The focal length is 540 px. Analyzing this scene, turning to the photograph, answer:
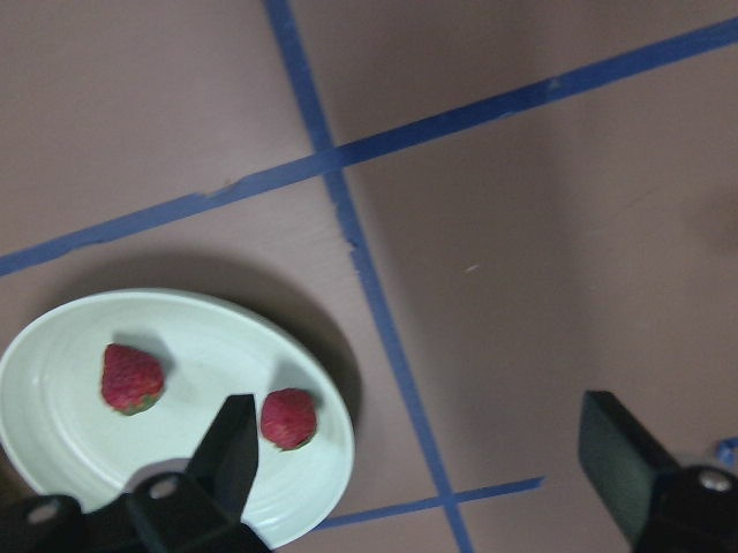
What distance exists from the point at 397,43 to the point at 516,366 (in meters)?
0.177

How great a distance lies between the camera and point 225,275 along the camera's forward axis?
27.1cm

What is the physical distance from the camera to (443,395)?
30.7 cm

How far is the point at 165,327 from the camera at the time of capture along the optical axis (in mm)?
277

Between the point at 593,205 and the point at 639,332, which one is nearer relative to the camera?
the point at 593,205

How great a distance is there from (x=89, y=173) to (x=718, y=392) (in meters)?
0.346

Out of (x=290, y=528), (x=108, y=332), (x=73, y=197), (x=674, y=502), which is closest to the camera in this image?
(x=674, y=502)

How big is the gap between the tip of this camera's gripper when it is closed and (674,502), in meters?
0.076

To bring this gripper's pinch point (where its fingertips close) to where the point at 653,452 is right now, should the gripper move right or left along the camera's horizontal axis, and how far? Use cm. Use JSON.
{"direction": "right", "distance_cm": 4.5}

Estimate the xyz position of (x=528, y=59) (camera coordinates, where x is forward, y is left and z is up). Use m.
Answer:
(0.217, -0.061, 0.087)

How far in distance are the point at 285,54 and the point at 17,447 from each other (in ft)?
0.873

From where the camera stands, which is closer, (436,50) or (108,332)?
(436,50)

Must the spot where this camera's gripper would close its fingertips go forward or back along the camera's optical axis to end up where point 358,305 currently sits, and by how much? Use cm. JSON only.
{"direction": "forward", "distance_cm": 11.9}

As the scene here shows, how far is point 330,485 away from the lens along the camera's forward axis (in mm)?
317

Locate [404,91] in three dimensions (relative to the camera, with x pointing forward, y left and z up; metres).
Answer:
(0.225, -0.011, 0.077)

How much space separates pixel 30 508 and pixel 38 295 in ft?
0.744

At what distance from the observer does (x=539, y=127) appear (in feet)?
0.756

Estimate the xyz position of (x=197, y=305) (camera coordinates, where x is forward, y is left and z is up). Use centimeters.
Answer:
(25.0, 8.3, -1.4)

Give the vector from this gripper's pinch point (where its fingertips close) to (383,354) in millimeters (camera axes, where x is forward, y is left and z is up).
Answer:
(134, 8, -5)

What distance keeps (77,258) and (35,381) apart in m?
0.078

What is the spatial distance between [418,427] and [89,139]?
0.752 ft

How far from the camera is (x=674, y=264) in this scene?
0.856 feet

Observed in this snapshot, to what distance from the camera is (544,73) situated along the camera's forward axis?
8.65 inches

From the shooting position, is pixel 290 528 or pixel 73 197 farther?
pixel 290 528

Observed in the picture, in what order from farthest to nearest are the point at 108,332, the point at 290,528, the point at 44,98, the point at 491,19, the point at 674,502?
the point at 290,528
the point at 108,332
the point at 44,98
the point at 491,19
the point at 674,502

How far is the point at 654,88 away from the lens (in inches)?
8.71

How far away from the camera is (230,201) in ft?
0.826
